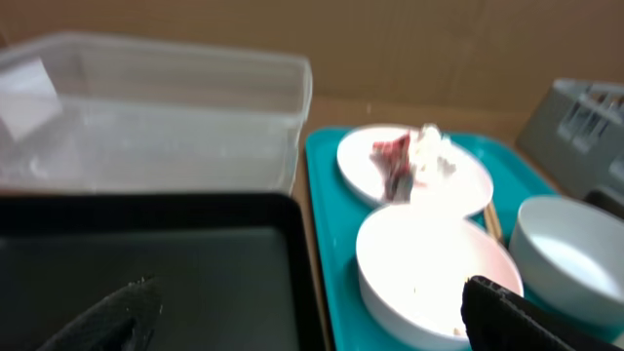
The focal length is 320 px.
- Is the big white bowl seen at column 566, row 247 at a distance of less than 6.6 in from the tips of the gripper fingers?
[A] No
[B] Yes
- A
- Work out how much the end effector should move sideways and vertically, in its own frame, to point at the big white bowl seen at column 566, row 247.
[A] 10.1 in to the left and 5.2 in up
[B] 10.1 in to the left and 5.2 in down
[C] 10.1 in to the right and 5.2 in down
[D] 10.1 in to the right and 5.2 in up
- C
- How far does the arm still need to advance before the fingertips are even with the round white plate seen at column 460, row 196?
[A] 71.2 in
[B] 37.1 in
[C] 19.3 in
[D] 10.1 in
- D
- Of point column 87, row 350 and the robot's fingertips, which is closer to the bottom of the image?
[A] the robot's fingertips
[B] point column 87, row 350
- B
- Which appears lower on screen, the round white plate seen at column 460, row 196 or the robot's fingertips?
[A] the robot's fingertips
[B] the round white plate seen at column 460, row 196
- A
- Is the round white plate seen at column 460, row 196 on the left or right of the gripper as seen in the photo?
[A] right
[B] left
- A
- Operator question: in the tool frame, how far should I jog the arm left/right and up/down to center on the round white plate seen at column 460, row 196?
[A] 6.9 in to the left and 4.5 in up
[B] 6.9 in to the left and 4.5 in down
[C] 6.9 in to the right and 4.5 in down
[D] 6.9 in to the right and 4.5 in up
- C
